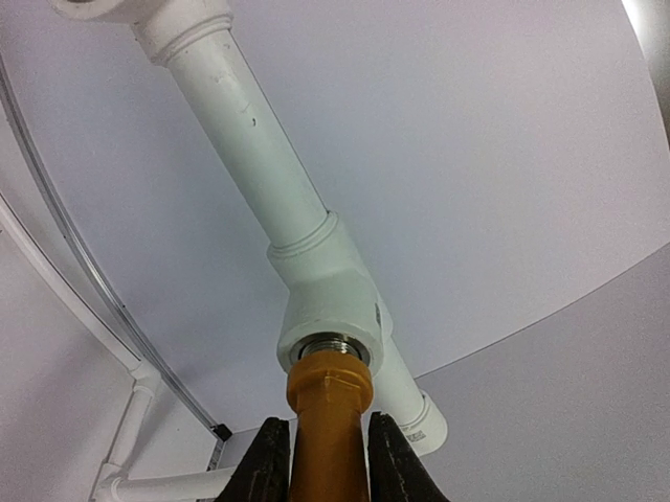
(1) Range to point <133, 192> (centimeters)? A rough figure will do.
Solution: 46 cm
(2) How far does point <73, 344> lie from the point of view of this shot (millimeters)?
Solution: 381 mm
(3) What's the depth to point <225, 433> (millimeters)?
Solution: 602 mm
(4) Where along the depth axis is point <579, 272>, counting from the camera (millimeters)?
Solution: 469 mm
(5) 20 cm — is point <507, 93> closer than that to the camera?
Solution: no
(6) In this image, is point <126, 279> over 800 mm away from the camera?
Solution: no
